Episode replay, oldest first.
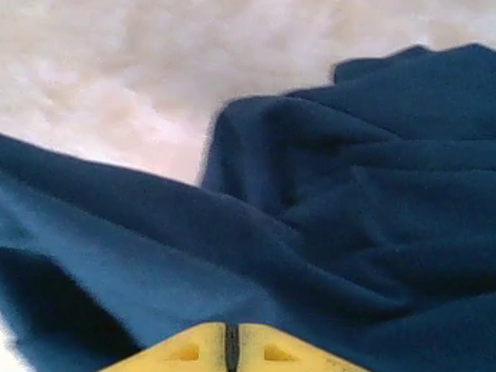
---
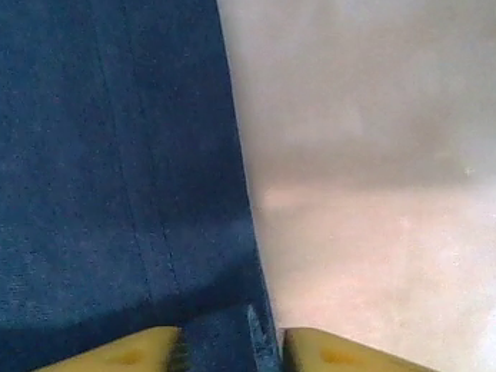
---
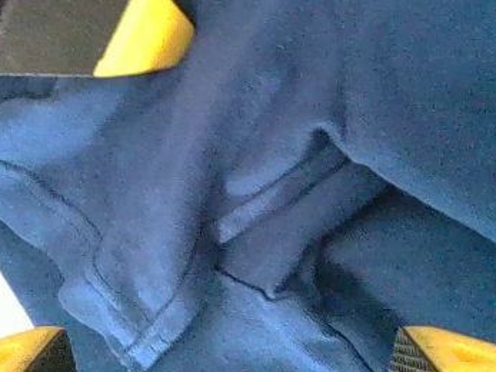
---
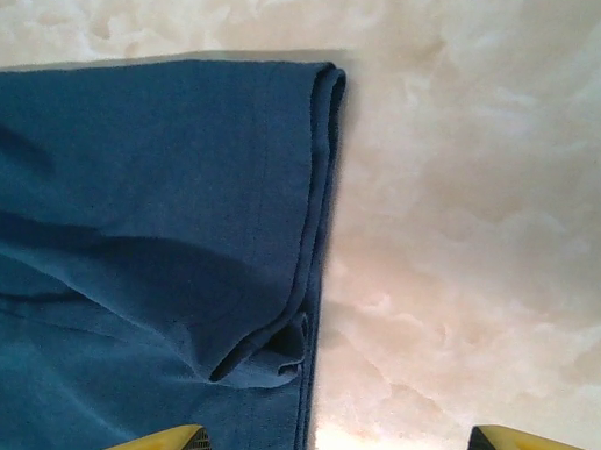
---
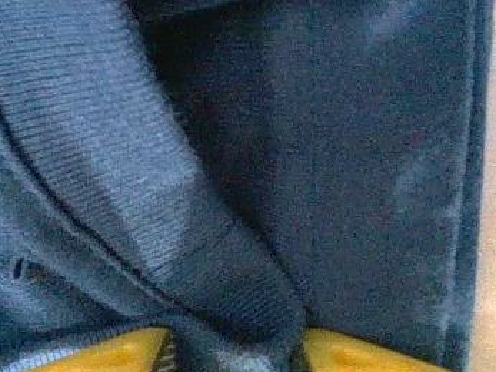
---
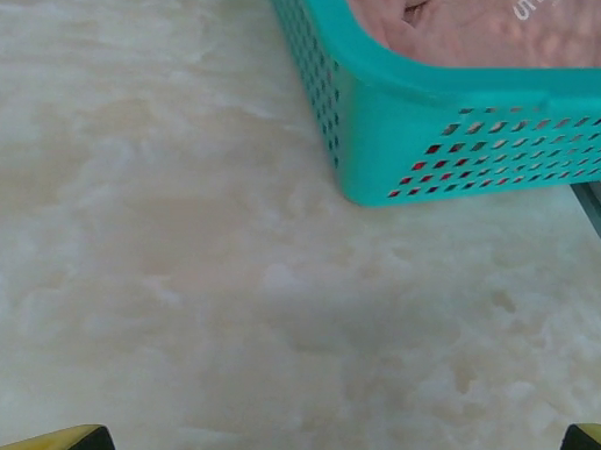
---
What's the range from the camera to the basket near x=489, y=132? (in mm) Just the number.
177

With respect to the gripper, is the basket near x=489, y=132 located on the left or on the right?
right

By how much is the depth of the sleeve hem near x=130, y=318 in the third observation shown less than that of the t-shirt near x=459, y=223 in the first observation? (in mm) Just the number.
104

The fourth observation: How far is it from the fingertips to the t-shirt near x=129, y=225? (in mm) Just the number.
149

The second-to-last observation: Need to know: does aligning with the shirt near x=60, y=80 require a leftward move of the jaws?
yes

